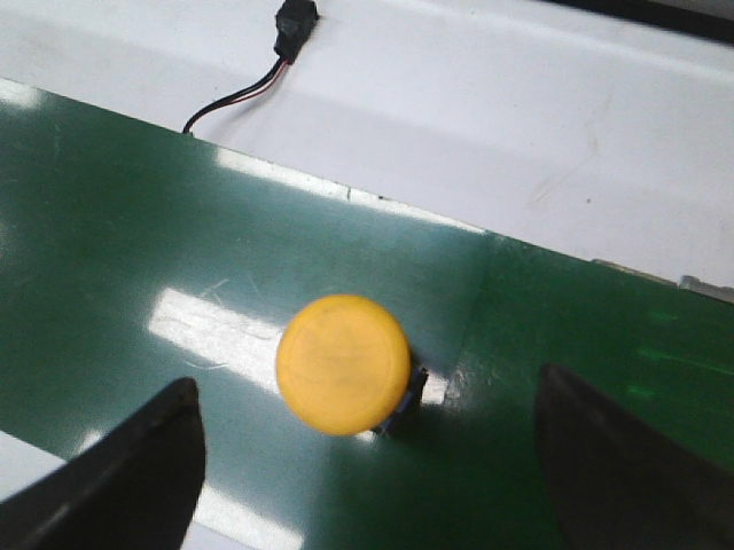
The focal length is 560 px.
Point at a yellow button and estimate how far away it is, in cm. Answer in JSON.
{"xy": [342, 363], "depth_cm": 15.1}
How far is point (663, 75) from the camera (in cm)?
32.0
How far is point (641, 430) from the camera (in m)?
0.088
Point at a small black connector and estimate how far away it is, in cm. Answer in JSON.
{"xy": [296, 22], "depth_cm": 34.3}
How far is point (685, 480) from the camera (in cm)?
7.4
